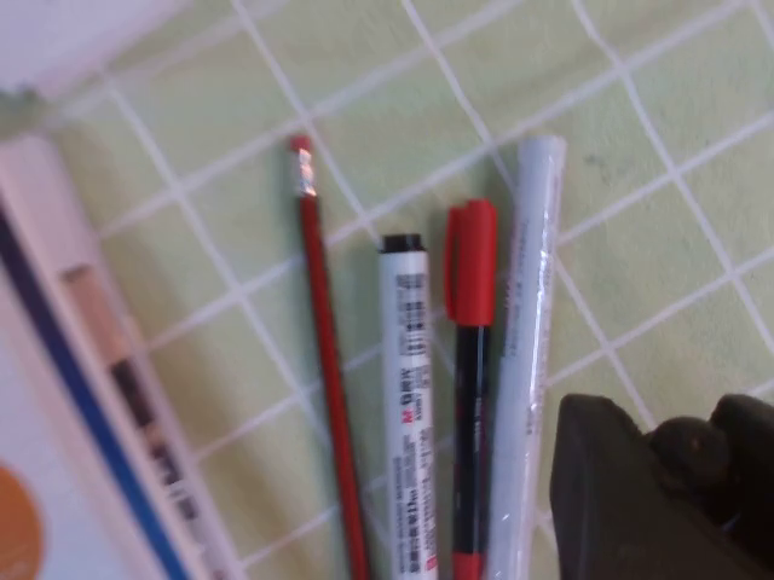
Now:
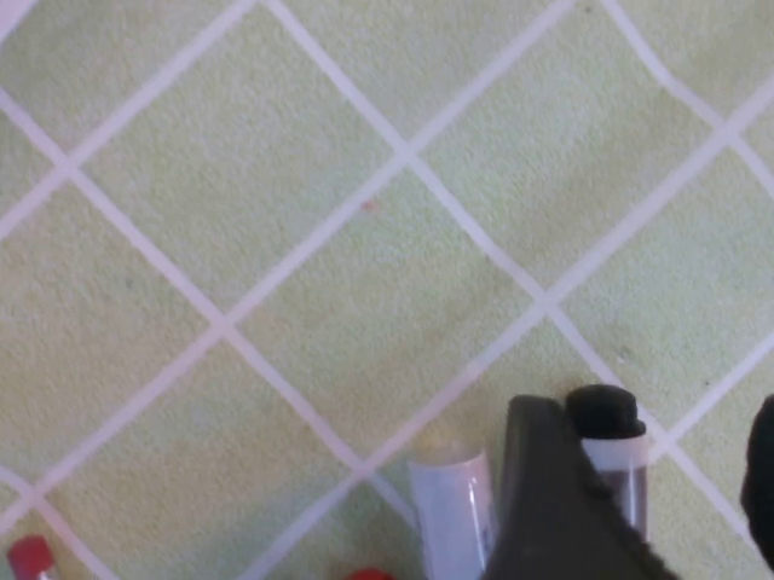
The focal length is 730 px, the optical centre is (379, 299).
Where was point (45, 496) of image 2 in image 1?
[313, 119]
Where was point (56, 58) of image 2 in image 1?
out of view
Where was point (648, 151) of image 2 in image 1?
out of view
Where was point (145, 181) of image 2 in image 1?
out of view
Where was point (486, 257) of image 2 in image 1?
[588, 35]
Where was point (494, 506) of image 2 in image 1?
on the gripper
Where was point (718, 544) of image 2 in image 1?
[690, 243]
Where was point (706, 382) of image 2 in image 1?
[704, 141]
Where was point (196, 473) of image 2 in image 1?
[395, 125]
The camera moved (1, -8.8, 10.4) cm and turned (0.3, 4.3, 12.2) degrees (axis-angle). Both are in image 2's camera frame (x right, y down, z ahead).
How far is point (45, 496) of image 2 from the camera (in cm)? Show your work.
Same point in image 1: (313, 119)
Lens distortion: small
Corrected for the turn = (313, 119) rotated by (-0.3, -4.3, -12.2) degrees = (221, 145)
Parallax in y = 145 - 496 = -351 px
Pixels from centre = 145 - 299 = -154 px
Depth = (focal length × move down - pixels from centre × move ahead) / parallax = (730 × (-8.8) - (-154) × 10.4) / (-351) = (-6424 - (-1601.6)) / (-351) = -4822.4 / (-351) = 13.7 cm
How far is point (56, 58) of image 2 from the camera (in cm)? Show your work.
Same point in image 1: out of view, so can't triangulate
Depth ≈ 13.2 cm
